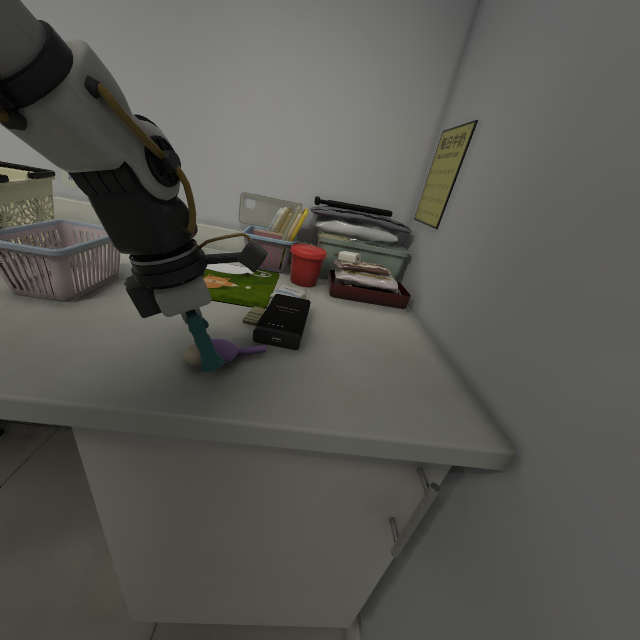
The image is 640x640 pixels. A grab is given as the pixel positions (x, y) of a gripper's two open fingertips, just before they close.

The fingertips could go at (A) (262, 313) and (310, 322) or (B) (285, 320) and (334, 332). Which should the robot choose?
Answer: A

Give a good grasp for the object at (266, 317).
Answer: [[259, 316], [310, 326]]

